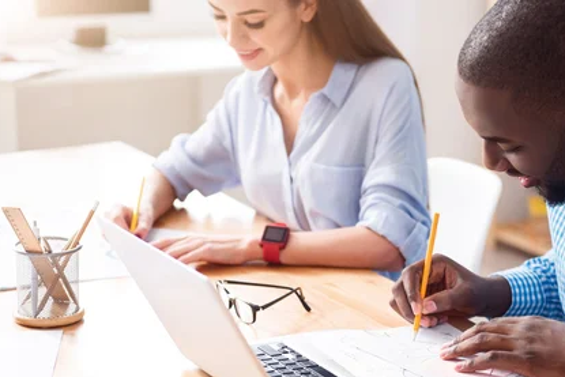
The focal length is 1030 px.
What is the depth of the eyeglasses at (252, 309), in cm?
152.4
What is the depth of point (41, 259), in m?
1.46
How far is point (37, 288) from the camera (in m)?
1.47
